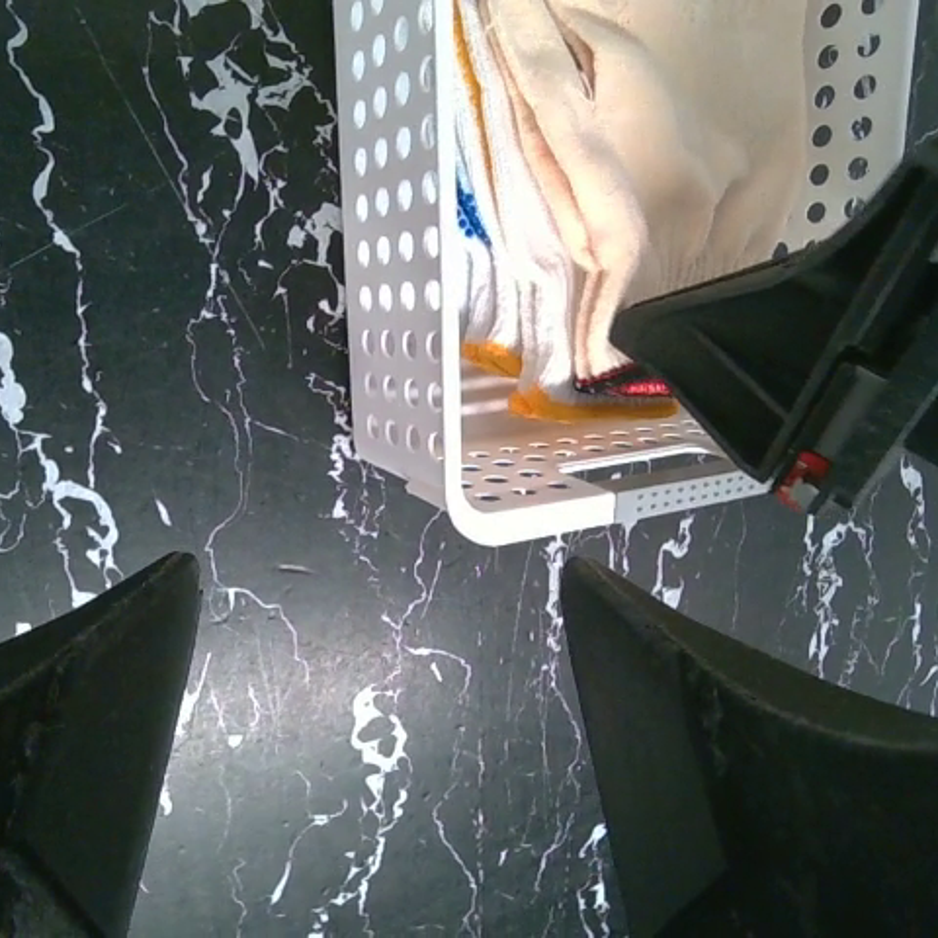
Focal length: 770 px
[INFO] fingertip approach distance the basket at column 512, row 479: 9cm
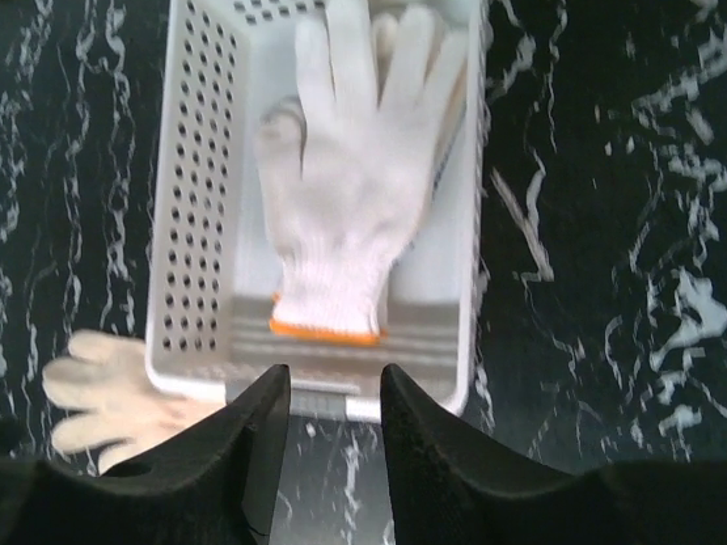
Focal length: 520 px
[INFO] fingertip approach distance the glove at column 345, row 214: 19cm
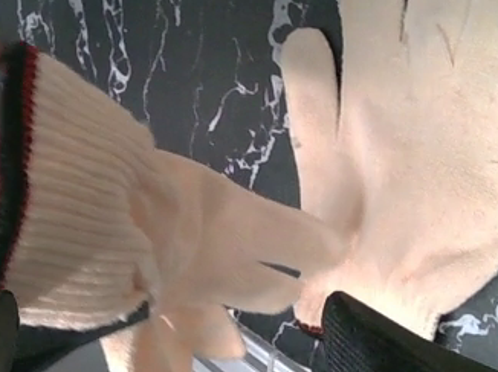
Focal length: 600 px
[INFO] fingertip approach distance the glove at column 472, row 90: 11cm
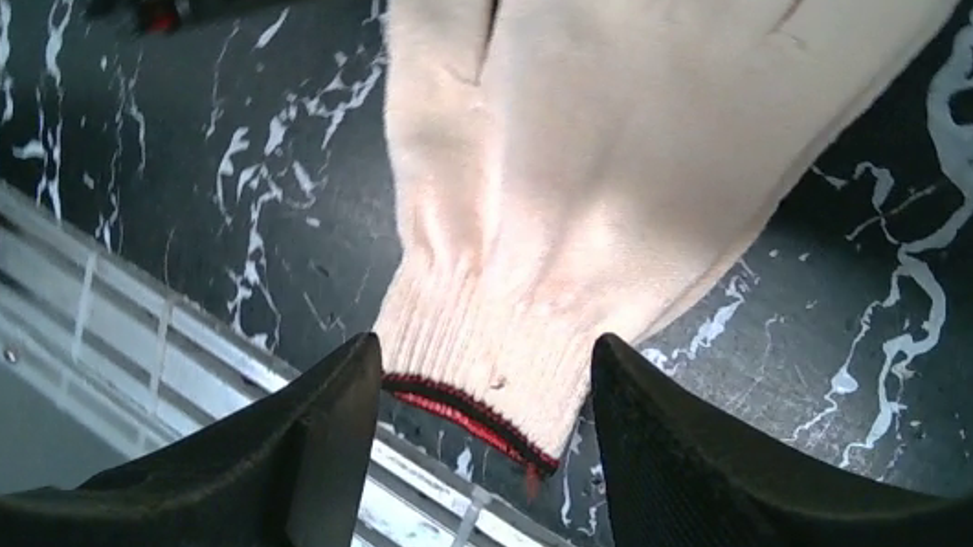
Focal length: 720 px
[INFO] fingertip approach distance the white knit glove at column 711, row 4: 9cm
